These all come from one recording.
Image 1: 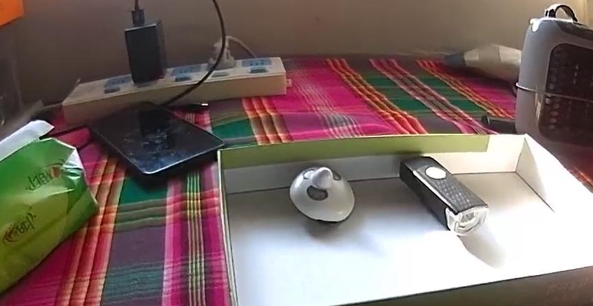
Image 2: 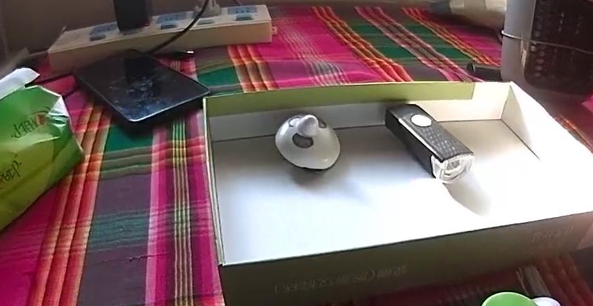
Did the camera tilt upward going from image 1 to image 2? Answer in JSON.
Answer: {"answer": "no"}
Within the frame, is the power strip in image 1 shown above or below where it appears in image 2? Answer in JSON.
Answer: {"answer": "below"}
